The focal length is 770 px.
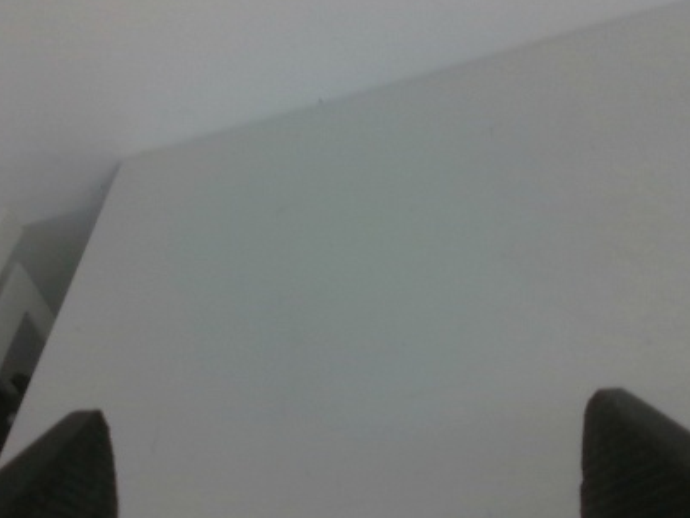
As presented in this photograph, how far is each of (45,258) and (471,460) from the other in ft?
1.746

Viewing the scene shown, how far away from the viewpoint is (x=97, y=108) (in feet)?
2.098

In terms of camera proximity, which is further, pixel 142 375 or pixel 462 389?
pixel 142 375

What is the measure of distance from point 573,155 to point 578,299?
5.46 inches

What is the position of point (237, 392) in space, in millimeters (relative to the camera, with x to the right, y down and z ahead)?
(-53, 66, 380)

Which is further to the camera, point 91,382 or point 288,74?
point 288,74

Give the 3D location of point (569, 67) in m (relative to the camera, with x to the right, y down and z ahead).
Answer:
(0.168, -0.143, 0.581)

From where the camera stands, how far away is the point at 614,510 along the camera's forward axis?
0.109 m

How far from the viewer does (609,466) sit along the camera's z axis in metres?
0.109

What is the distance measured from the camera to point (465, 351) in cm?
35.9

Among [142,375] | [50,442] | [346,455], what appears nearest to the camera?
[50,442]

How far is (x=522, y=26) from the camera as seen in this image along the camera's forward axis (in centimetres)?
61.8

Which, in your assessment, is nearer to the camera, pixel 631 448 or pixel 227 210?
pixel 631 448

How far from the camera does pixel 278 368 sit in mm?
386

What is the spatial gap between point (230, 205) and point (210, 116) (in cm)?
13.5

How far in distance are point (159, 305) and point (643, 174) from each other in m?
0.291

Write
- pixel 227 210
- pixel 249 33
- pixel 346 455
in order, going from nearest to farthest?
1. pixel 346 455
2. pixel 227 210
3. pixel 249 33

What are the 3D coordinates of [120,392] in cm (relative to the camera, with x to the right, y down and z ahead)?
(-11.9, 7.1, 40.6)

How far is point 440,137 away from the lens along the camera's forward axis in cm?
54.6

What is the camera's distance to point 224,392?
0.383 m

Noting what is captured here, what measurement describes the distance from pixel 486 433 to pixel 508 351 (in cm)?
4.9

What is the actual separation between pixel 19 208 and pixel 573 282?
0.509 metres

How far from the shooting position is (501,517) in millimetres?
281
